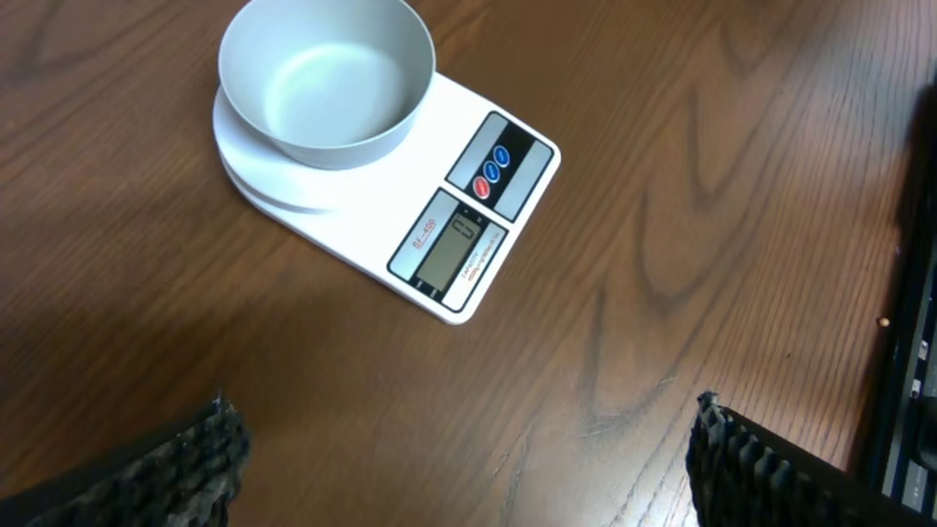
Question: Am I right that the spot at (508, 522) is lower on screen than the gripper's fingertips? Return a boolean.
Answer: True

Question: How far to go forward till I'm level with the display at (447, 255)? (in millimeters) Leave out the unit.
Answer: 210

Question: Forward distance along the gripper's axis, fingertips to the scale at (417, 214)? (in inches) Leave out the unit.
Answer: 8.8

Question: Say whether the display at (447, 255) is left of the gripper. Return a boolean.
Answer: True

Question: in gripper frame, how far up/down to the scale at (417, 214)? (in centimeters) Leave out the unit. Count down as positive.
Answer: 3.7

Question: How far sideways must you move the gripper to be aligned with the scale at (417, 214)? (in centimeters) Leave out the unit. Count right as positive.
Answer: -3.5

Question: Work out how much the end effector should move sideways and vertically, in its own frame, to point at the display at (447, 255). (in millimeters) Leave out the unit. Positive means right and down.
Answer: (-16, 59)

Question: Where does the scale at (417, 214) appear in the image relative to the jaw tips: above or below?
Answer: Above

